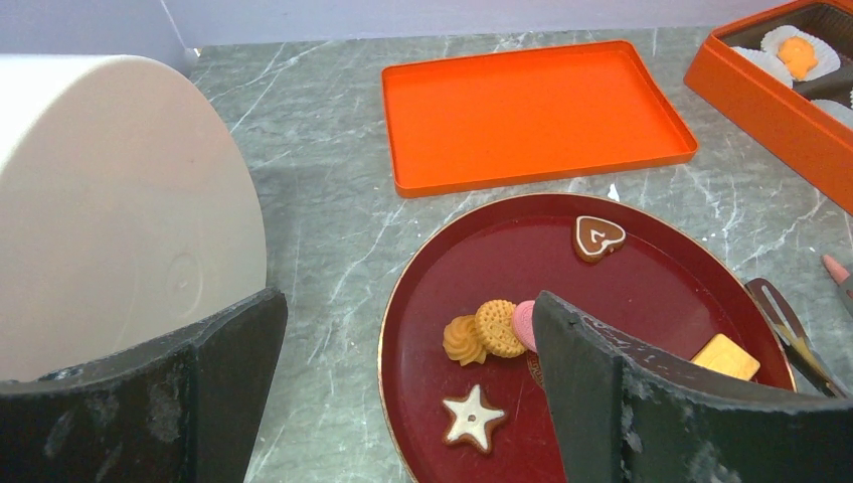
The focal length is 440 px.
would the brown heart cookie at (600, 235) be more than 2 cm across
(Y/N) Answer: Y
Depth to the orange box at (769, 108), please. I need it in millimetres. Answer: 442 mm
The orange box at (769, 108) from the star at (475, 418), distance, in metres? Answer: 0.434 m
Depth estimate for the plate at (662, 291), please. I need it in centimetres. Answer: 37.4 cm
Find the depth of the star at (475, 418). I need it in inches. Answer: 12.3 in
